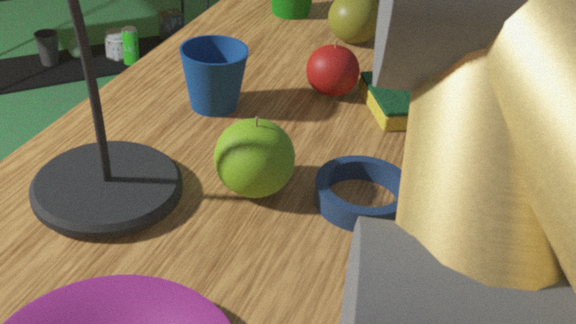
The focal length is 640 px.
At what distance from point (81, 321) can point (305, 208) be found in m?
0.242

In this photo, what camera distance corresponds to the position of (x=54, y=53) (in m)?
2.215

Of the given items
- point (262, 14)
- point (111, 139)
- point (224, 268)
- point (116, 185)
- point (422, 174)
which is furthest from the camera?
point (262, 14)

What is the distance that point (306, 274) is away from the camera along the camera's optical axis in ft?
1.863

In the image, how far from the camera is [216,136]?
73.9 cm

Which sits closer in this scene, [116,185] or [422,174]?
[422,174]

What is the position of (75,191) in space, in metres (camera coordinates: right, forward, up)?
(-0.203, 0.612, -0.029)

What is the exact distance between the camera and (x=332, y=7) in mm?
950

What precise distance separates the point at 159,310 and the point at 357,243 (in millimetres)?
296

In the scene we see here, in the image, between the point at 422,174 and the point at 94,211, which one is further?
the point at 94,211

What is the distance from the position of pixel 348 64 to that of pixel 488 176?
58.0cm

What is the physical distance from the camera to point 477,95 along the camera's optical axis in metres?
0.234

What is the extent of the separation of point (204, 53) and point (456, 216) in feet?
1.964

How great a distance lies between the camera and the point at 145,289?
52.1cm

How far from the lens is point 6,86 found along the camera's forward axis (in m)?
2.103

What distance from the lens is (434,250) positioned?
9.40 inches

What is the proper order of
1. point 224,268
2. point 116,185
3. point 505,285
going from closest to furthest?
point 505,285 < point 224,268 < point 116,185

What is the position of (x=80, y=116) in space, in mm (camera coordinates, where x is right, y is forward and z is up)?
(-245, 754, 53)

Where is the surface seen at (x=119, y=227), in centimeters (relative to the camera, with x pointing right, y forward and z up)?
(-15.3, 58.0, -6.0)

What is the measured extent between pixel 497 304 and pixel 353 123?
0.567m

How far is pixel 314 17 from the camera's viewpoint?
1049 mm

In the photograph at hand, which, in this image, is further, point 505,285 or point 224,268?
point 224,268

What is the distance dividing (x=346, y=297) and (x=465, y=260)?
0.068 meters
